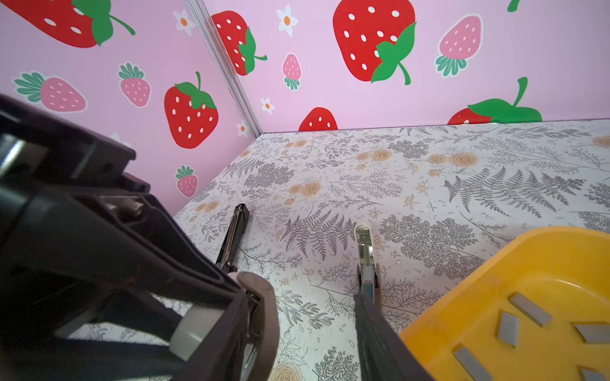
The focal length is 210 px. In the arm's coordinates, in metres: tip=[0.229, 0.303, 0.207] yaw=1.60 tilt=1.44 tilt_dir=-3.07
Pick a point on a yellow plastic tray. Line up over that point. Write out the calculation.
Yellow plastic tray: at (553, 265)
Where the gripper would land: below the picture
Gap right in the picture ≈ 0.210 m
Gap up in the picture ≈ 0.080 m
Picture right, in the arm's axes = (cos(yaw), sin(yaw)) = (cos(1.60), sin(1.60)) = (-0.029, 1.000)
Picture up, in the arm's axes = (-sin(yaw), cos(yaw)) = (-1.000, -0.029)
Move = gap right × picture right + gap up × picture up = 0.210 × (-0.029, 1.000) + 0.080 × (-1.000, -0.029) = (-0.086, 0.208) m
New position = tip + move = (0.229, 0.303) + (-0.086, 0.208) = (0.143, 0.511) m
Length of the move = √((-0.086)² + 0.208²) = 0.225 m
Lined up to begin with (within 0.02 m)? 0.225 ≥ 0.02, so no
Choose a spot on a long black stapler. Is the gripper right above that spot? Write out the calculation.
Long black stapler: at (238, 225)
Where the gripper would land: below the picture
Gap right in the picture ≈ -0.189 m
Gap up in the picture ≈ 0.265 m
Picture right, in the arm's axes = (cos(yaw), sin(yaw)) = (cos(1.60), sin(1.60)) = (-0.029, 1.000)
Picture up, in the arm's axes = (-sin(yaw), cos(yaw)) = (-1.000, -0.029)
Move = gap right × picture right + gap up × picture up = -0.189 × (-0.029, 1.000) + 0.265 × (-1.000, -0.029) = (-0.260, -0.197) m
New position = tip + move = (0.229, 0.303) + (-0.260, -0.197) = (-0.031, 0.106) m
Length of the move = √((-0.260)² + (-0.197)²) = 0.326 m
Lined up (within 0.02 m)? 0.326 ≥ 0.02, so no
